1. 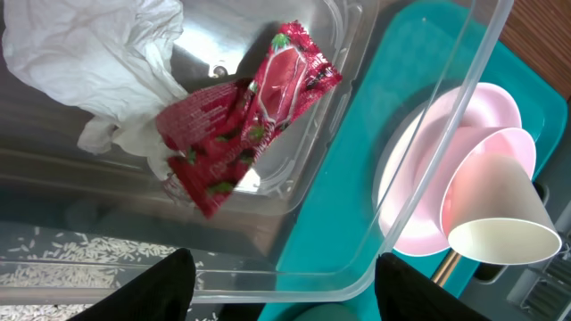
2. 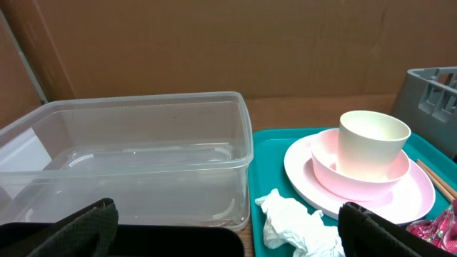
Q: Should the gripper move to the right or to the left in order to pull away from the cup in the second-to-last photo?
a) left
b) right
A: a
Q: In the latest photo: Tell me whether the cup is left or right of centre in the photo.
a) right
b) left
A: a
